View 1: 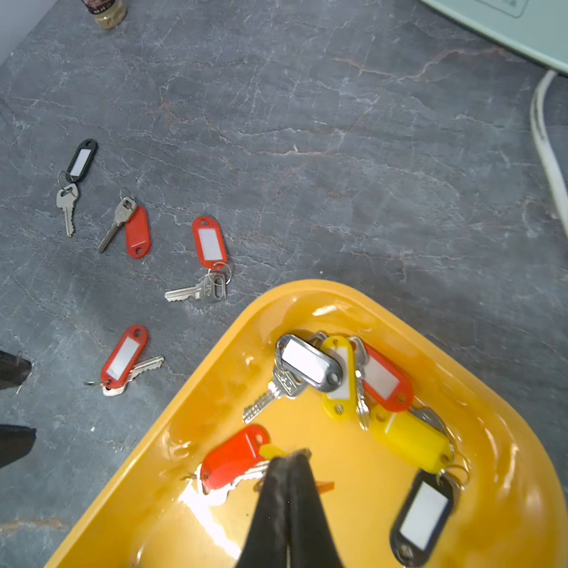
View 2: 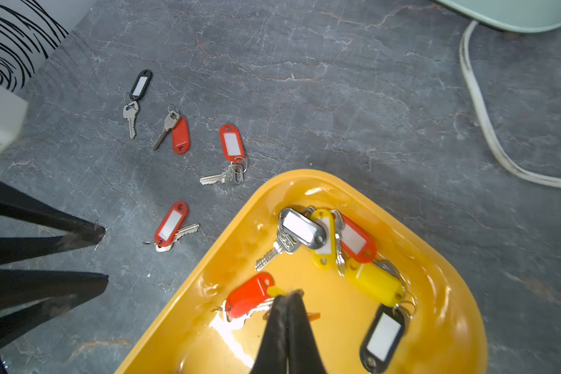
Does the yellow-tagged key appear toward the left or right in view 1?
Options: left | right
right
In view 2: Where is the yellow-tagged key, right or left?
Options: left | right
right
